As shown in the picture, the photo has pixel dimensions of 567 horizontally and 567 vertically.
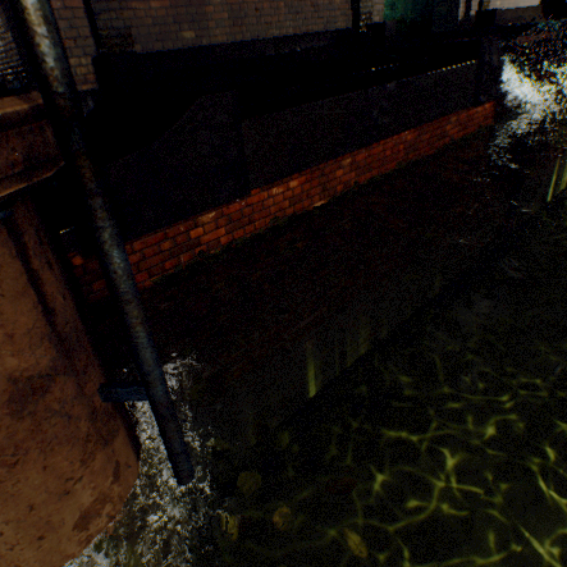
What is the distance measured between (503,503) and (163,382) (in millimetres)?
6038

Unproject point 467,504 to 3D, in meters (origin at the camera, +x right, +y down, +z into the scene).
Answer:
(2.48, 3.01, 5.72)

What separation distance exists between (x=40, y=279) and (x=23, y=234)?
6.4 inches

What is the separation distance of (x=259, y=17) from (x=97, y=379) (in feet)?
21.4

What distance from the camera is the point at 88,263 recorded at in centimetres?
352

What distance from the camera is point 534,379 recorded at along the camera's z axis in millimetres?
7596

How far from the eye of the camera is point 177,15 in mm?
5447

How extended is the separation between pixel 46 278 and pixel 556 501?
710 cm

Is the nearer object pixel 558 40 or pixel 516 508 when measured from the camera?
pixel 516 508

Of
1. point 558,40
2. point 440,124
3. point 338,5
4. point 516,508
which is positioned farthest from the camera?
point 558,40

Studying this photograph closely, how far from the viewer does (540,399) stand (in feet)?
23.6

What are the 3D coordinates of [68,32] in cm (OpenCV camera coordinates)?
(-246, -285, 453)

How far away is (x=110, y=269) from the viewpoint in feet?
4.43

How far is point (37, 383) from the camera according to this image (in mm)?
1372

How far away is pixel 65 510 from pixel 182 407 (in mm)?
3070

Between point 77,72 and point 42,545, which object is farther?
point 77,72

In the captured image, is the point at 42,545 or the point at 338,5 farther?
the point at 338,5

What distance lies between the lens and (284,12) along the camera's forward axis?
6.66 metres

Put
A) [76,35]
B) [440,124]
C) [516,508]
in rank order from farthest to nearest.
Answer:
[440,124]
[516,508]
[76,35]

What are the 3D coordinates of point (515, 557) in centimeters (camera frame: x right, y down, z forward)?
(286, 342, 528)

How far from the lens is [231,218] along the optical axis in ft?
14.0

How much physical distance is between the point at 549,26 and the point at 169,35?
29.2 feet

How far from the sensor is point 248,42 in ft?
20.5
